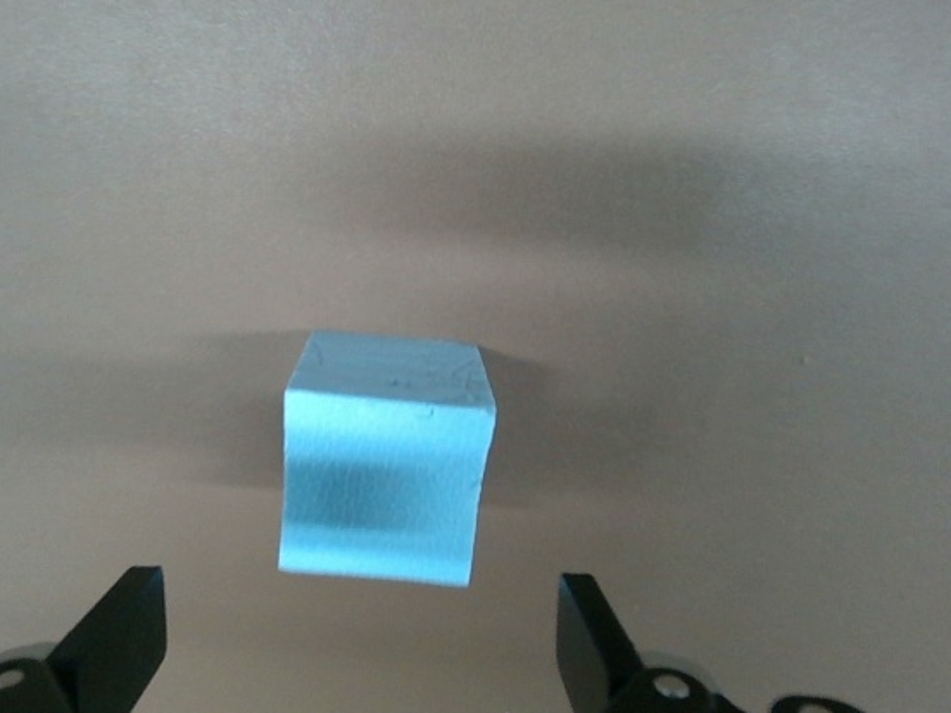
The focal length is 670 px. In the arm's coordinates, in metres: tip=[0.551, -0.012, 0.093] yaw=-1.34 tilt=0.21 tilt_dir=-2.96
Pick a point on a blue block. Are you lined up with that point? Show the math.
Blue block: pixel (384, 465)
Where the gripper would land: (368, 546)
Gap right in the image ≈ 0.005 m
Gap up in the image ≈ 0.026 m
Image right, in the arm's axes = (cos(yaw), sin(yaw)) = (cos(-1.34), sin(-1.34)) = (0.229, -0.973)
Image up, in the arm's axes = (-sin(yaw), cos(yaw)) = (0.973, 0.229)
Move = gap right × image right + gap up × image up = 0.005 × (0.229, -0.973) + 0.026 × (0.973, 0.229) = (0.026, 0.001) m
Target = tip + move = (0.551, -0.012) + (0.026, 0.001) = (0.577, -0.011) m
Length of the move = √(0.026² + 0.001²) = 0.026 m
Lined up (within 0.02 m)? 0.026 ≥ 0.02, so no
